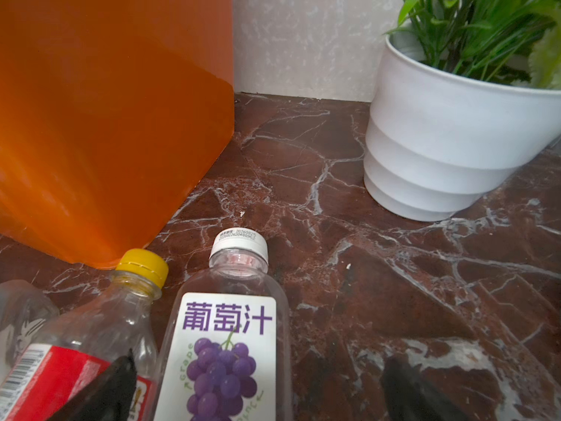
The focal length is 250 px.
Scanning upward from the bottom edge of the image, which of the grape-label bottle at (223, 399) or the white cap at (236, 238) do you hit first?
the grape-label bottle
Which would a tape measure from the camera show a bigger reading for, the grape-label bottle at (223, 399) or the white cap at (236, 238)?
the white cap
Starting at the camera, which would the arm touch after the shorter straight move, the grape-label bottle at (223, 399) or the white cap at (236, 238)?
the grape-label bottle
